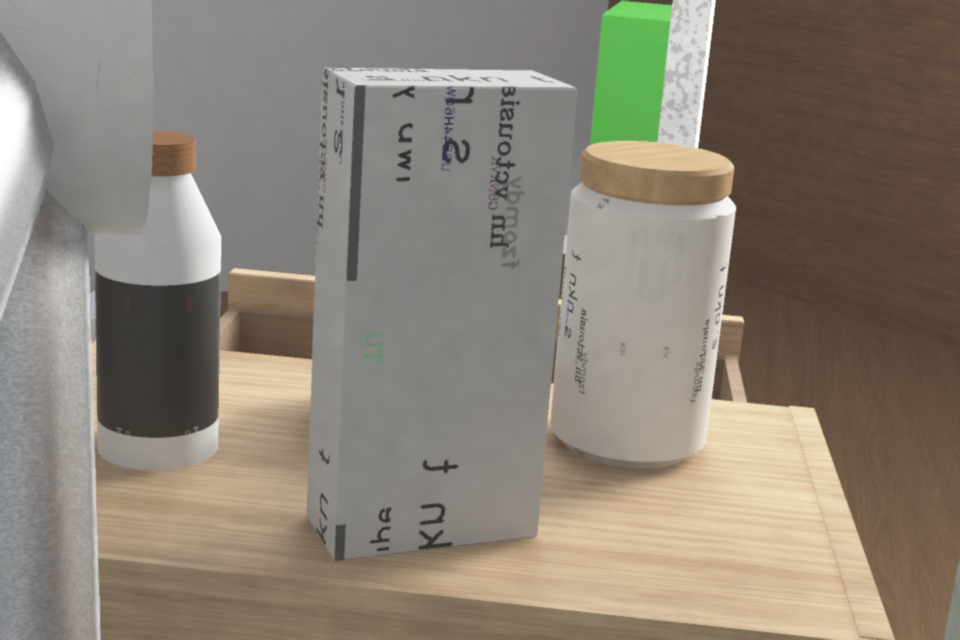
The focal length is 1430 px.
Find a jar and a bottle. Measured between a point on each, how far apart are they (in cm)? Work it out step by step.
Jar: at (642, 302), depth ~ 61.4 cm
Bottle: at (160, 324), depth ~ 58.6 cm
Difference in the image plane ~ 20.2 cm
Depth difference = 61.4 - 58.6 = 2.8 cm
Straight-line distance = sqrt(difference in the image plane**2 + depth difference**2) = sqrt(20.2**2 + 2.8**2) = 20.4 cm
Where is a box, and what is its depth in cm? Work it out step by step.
Pixel: (435, 305)
Edges: (433, 548), (450, 69)
Size in the image = sqrt((450 - 433)**2 + (548 - 69)**2) = 479 px
Physical size ~ 18.3 cm
Depth = focal length * physical size / size in the image = 1430 * 18.3 / 479 = 54.6 cm
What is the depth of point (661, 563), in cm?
55.7
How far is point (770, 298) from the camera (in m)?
4.892
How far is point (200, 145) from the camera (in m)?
4.327
